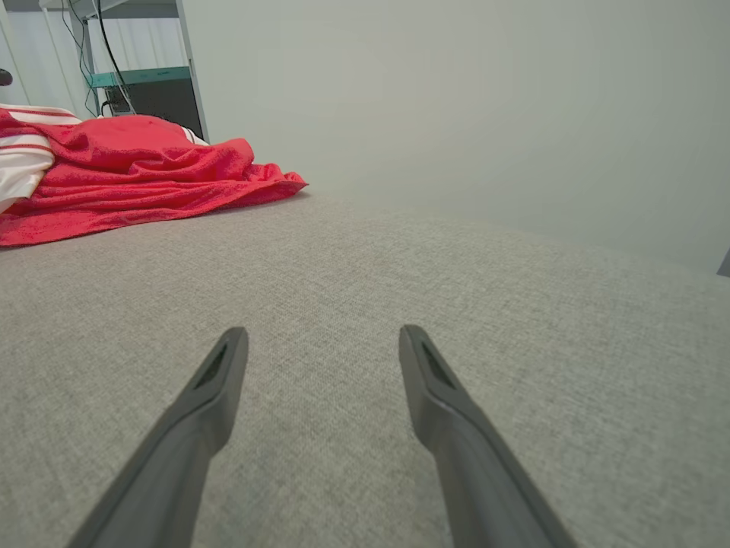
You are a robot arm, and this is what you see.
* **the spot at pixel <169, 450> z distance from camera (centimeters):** 6.4
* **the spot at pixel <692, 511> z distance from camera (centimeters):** 9.6
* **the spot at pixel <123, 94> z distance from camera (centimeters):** 99.9
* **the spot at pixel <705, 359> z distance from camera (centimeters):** 14.1
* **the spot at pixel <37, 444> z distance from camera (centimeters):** 10.0
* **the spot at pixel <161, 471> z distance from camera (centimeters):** 6.0
